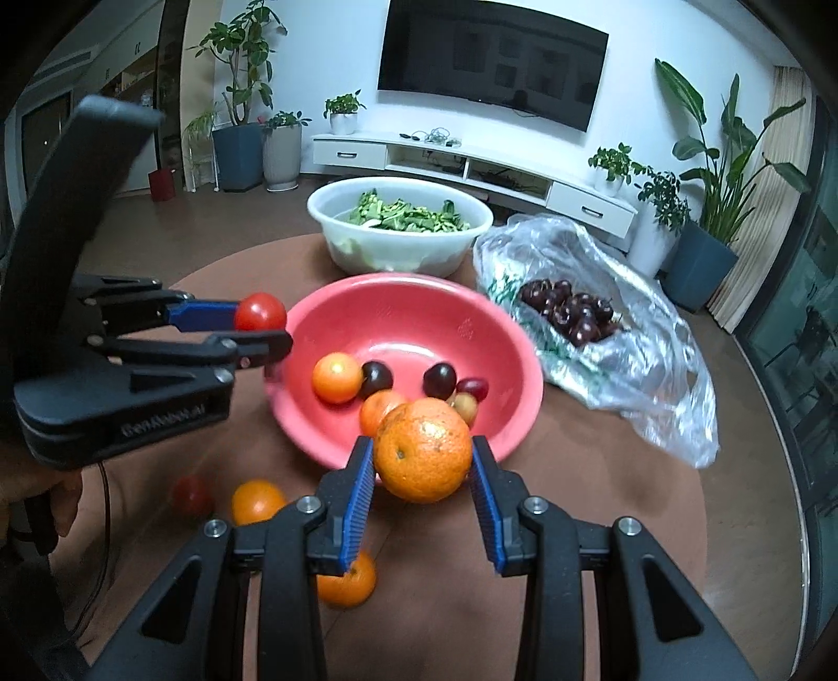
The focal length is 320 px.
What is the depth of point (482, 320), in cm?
27.2
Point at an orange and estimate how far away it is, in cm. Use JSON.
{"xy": [423, 440], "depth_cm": 10.3}
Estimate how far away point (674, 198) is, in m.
1.278
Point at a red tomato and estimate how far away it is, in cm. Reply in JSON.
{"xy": [260, 310], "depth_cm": 15.9}
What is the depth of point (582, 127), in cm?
139.8
